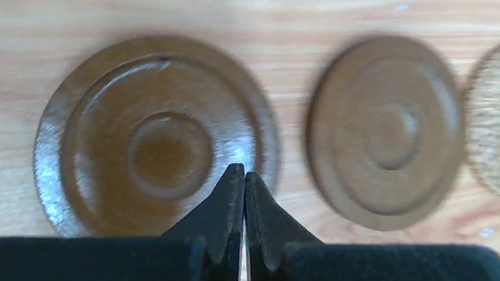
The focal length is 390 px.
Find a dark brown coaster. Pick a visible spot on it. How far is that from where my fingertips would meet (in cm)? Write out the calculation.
Where the fingertips would meet: at (243, 176), depth: about 14.9 cm
Dark brown coaster: at (142, 130), depth: about 17.0 cm
Ahead = object depth - fingertip depth = 17.0 - 14.9 = 2.1 cm
Right of the fingertips: about -4.5 cm
Down from the fingertips: about -1.8 cm
Straight-line distance = sqrt(ahead^2 + right^2 + down^2) = sqrt(2.1^2 + (-4.5)^2 + (-1.8)^2) = 5.3 cm
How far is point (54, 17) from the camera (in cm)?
16.2
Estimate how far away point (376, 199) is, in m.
0.216
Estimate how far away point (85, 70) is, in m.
0.158
